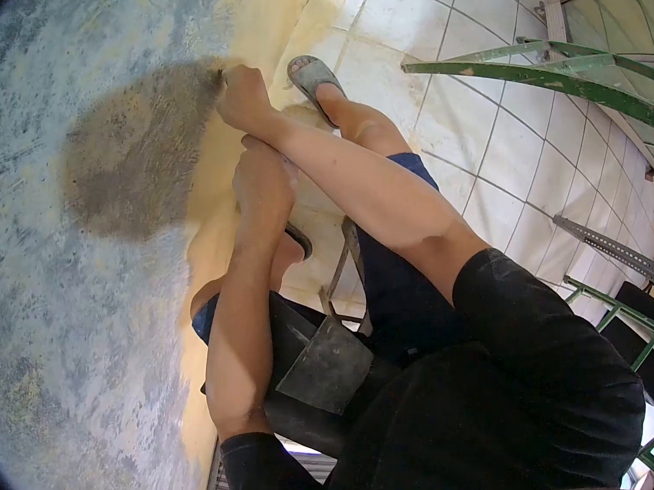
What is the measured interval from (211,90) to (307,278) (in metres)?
0.71

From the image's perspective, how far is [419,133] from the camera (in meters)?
0.79

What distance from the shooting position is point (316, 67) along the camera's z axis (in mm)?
641

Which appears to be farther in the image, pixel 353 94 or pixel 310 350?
pixel 353 94

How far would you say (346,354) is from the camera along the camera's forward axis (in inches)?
13.39

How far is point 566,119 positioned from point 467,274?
1270 millimetres

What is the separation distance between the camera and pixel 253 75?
0.29m

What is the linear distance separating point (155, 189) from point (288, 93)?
2.007 ft

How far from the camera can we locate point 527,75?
30.2 cm

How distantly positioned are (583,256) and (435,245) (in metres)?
1.56

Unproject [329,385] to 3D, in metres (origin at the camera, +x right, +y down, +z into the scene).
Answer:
(0.002, 0.191, 0.325)

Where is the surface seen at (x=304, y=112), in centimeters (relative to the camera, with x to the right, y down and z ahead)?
(-7.4, -41.1, 75.3)

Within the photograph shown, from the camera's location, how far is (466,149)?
81.6 centimetres

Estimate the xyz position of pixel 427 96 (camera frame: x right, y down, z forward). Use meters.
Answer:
(0.333, -0.497, 0.746)

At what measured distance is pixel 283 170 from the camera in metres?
0.30

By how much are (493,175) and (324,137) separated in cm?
87.5

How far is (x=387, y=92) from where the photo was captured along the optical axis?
741mm

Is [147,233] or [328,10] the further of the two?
[328,10]

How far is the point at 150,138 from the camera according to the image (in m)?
0.24

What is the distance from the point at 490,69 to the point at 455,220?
1.385ft
